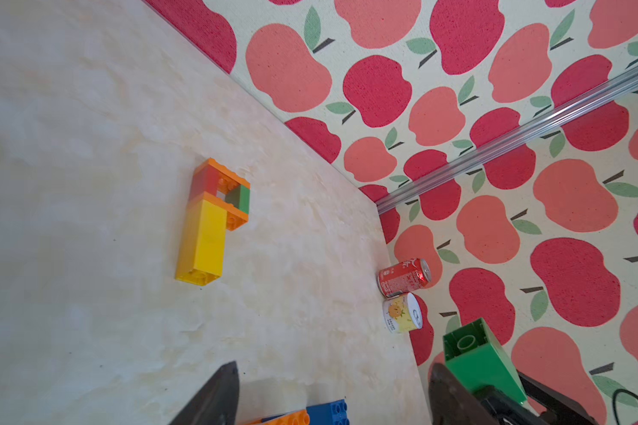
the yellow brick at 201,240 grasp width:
0.043m
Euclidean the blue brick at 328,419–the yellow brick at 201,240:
0.244m
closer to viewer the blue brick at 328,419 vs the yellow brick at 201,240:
the yellow brick
